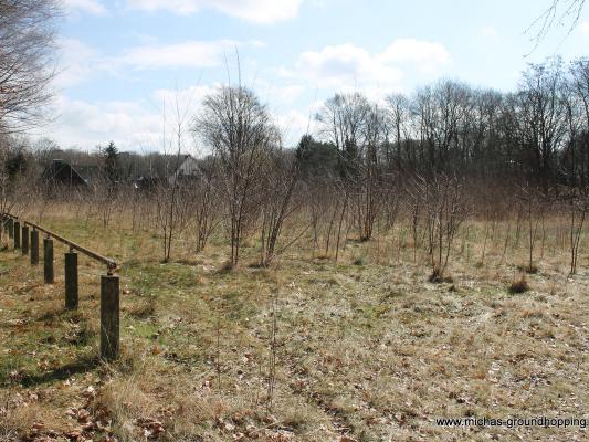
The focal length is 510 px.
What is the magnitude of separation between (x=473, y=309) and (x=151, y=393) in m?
5.33

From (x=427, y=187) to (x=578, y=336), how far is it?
569cm

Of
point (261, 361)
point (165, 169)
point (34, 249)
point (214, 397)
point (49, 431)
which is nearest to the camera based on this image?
point (49, 431)

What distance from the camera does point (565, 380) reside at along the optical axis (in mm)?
5144

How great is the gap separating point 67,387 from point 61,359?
0.66 m

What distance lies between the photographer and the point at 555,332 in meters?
6.73

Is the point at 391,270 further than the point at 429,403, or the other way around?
the point at 391,270

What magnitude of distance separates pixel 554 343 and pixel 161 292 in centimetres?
556

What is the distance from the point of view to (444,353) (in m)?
5.83

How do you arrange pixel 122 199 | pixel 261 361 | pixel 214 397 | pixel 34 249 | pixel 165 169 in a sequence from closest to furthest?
pixel 214 397 → pixel 261 361 → pixel 34 249 → pixel 165 169 → pixel 122 199

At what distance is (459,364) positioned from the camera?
545cm

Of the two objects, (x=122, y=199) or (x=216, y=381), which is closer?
(x=216, y=381)

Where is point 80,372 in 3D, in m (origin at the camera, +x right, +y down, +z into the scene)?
(-1.92, 1.36, 4.56)

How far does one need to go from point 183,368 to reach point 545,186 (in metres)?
36.7

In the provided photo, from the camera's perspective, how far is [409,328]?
22.3 feet

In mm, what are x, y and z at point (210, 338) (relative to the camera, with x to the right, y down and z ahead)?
(-965, 1350, 5874)

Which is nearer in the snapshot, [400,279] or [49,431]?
[49,431]

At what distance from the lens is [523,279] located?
937 cm

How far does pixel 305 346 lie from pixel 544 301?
15.6 feet

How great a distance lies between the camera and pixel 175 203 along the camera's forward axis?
48.0 ft

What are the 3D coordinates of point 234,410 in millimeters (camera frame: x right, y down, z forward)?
(-473, 1499, 4052)

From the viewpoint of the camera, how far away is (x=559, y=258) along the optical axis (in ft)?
42.3

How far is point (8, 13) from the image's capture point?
9.63 metres
